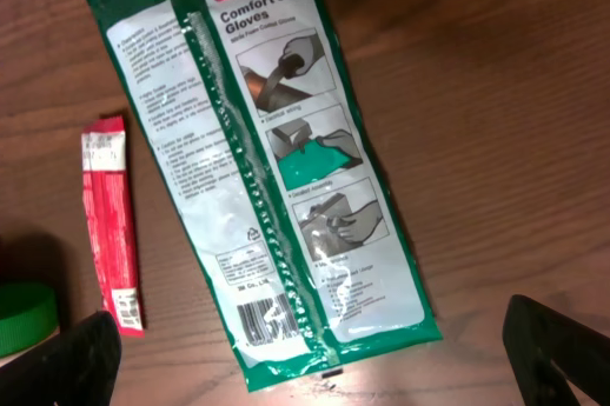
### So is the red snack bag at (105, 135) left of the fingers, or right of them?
left

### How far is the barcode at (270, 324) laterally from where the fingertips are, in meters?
left 0.021 m

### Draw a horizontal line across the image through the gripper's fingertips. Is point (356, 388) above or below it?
below

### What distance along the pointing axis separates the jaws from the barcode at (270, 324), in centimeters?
12.4 cm

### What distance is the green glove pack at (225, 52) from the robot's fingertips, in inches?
7.2 in

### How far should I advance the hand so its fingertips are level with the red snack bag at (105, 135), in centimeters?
16.7 cm

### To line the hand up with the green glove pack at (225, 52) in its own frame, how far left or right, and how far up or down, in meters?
left 0.046 m, then up 0.055 m

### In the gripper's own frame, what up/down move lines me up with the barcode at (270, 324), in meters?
down 0.111 m

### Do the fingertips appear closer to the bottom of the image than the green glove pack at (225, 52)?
yes

